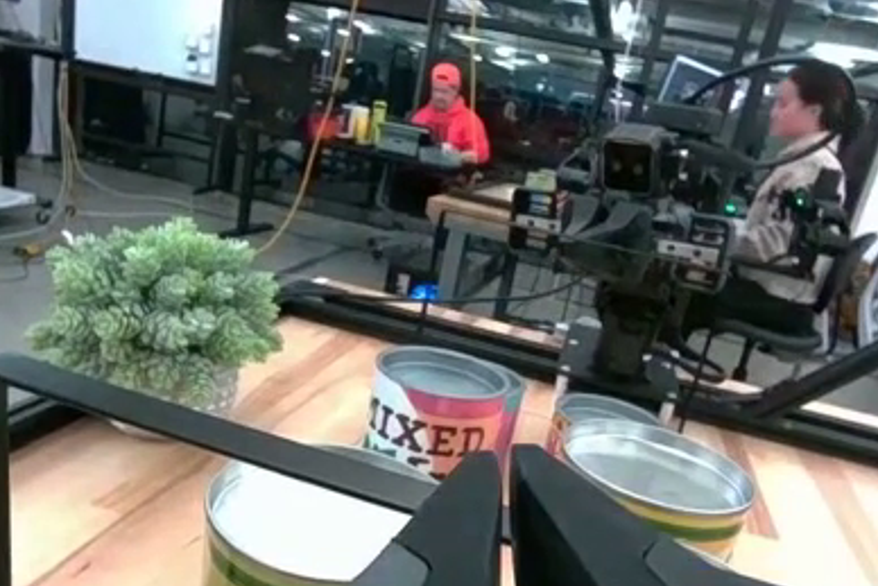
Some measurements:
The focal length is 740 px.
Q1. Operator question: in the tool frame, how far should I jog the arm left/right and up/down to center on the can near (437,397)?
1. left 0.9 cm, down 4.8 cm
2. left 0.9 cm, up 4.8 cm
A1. 1

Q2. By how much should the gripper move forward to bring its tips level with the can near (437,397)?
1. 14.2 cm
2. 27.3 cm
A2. 1

